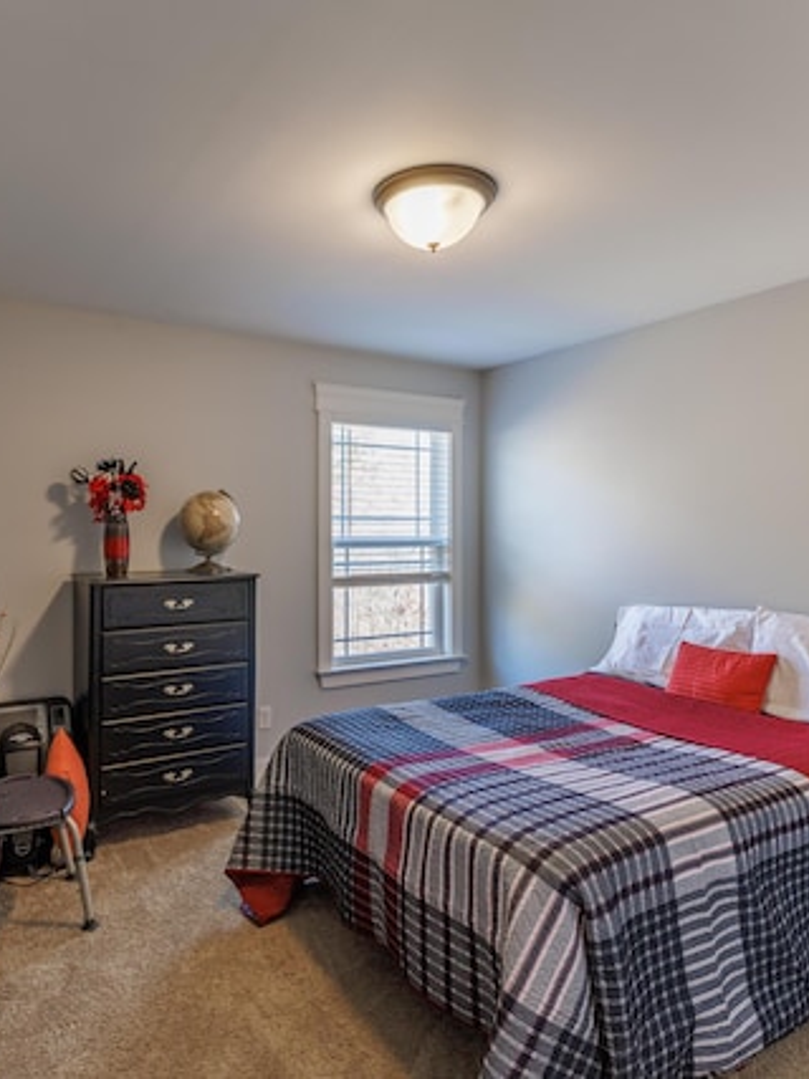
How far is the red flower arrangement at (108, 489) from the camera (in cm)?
332.4
